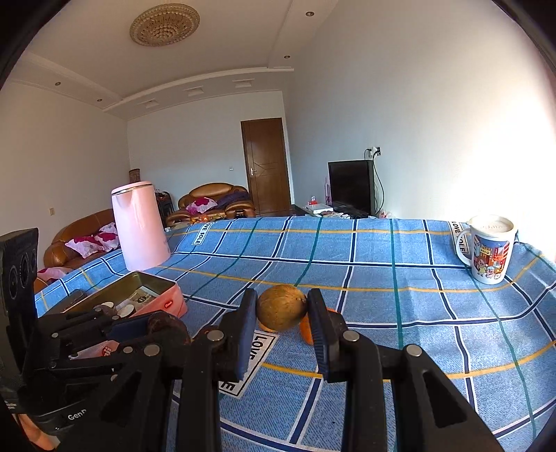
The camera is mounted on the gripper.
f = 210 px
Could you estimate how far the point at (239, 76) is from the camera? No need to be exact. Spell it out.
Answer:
Ten feet
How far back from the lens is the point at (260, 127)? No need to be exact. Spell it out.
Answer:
Thirteen feet
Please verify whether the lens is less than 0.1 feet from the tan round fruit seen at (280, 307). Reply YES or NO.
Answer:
NO
